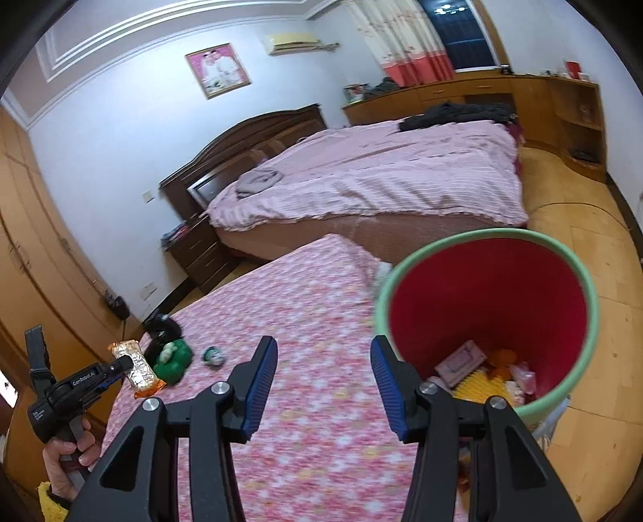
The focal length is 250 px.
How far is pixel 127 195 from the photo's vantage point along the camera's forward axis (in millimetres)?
1521

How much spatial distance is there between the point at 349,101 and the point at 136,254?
3313 mm

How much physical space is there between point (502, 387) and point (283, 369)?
12.48 inches

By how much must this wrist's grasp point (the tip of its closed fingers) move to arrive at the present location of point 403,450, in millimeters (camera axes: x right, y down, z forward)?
(63, 98, 22)

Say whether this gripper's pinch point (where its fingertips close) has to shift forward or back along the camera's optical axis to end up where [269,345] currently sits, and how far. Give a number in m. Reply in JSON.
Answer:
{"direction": "back", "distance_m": 0.021}

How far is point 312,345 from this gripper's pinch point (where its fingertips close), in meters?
0.156

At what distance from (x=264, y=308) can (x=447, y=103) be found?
161.4 centimetres

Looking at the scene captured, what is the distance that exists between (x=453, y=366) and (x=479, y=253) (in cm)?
20.9

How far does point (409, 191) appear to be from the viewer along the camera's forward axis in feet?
2.093

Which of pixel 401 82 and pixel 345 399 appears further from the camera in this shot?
pixel 401 82

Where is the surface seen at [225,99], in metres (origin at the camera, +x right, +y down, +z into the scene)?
(-0.980, -1.818, 1.870)

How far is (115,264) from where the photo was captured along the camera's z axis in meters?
1.558

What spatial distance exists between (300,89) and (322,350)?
127.29 inches

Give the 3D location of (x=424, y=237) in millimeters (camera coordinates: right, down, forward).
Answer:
(276, -113, 621)

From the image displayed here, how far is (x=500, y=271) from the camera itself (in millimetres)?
273

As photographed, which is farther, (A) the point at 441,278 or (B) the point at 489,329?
(B) the point at 489,329

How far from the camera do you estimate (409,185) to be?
64.4 centimetres

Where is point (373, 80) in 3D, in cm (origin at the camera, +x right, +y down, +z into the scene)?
(70.8, -275.8, 254.1)

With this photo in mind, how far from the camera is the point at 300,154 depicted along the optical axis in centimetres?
194.0

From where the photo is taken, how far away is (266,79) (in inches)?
81.45

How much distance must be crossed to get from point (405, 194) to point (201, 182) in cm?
190.0

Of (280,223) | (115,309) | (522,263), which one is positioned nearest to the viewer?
(522,263)

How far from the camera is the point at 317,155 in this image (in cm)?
171.9

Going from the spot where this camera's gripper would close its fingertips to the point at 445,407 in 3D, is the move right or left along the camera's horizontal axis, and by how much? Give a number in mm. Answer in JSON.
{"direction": "right", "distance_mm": 38}

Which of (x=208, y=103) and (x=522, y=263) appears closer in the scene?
(x=522, y=263)

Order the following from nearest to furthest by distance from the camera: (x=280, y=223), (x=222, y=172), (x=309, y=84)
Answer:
1. (x=280, y=223)
2. (x=222, y=172)
3. (x=309, y=84)

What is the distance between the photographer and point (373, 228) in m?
0.735
